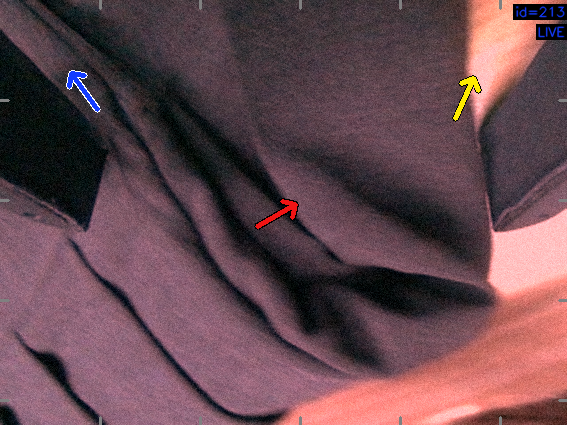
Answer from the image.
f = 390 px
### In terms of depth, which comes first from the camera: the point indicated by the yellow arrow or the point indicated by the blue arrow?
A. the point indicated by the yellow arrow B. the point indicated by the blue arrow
A

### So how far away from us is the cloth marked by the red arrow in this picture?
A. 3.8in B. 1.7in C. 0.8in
A

